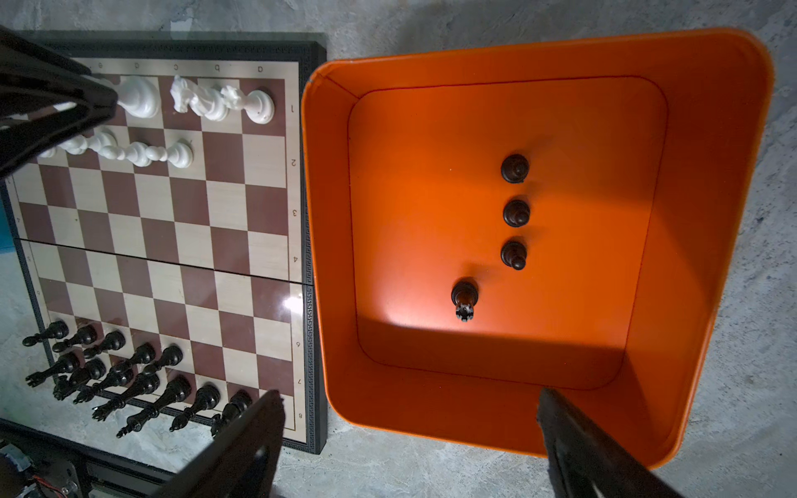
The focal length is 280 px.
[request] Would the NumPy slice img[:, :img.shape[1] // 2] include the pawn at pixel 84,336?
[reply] Yes.
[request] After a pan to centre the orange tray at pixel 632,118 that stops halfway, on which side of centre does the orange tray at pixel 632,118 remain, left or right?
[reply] Right.
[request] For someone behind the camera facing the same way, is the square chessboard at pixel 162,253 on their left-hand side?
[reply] Yes.
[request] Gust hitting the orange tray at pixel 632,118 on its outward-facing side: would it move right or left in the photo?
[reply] Left.
